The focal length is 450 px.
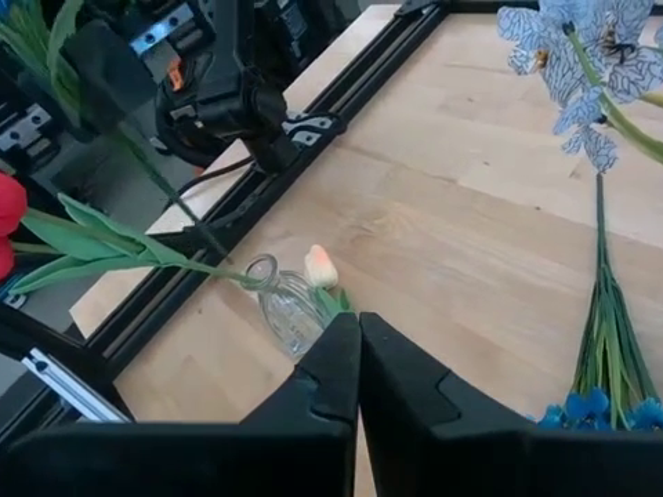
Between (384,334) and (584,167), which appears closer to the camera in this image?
(384,334)

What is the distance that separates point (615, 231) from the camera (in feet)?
1.285

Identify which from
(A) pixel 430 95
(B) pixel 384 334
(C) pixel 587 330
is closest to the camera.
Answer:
(B) pixel 384 334

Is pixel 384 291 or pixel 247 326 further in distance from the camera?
pixel 247 326

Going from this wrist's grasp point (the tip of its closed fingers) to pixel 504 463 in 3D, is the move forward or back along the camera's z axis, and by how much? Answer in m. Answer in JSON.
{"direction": "back", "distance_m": 0.069}

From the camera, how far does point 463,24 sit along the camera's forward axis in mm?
668

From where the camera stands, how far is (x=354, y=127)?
2.058 feet

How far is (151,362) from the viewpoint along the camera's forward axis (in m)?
0.519

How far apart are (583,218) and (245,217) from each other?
1.249 feet

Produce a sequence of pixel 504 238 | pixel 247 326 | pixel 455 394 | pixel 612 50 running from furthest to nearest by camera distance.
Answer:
pixel 247 326 → pixel 504 238 → pixel 612 50 → pixel 455 394

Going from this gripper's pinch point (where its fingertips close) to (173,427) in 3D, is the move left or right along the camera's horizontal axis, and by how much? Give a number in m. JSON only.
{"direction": "left", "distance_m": 0.020}

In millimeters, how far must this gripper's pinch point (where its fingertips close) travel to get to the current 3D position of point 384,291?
343

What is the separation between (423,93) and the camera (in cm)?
61.0

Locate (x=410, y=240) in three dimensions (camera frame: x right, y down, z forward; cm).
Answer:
(8.3, -0.8, 47.3)

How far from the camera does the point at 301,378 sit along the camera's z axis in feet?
0.228

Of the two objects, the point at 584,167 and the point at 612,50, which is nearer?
the point at 612,50

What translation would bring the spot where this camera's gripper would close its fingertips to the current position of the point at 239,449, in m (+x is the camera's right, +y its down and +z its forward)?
(-0.015, -0.003, -0.075)

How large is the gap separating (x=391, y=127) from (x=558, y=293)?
31.2 cm

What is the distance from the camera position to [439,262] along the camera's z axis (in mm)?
443

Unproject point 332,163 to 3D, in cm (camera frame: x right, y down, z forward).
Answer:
(0.1, -11.4, 60.1)

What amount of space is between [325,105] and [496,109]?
0.245 m

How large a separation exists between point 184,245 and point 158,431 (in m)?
0.529

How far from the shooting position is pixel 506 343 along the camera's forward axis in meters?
0.373

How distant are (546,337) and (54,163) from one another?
264.4 cm

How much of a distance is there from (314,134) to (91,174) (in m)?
2.525

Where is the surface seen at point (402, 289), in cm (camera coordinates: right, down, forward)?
(7.0, 4.0, 44.3)

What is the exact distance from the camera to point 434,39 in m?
0.677
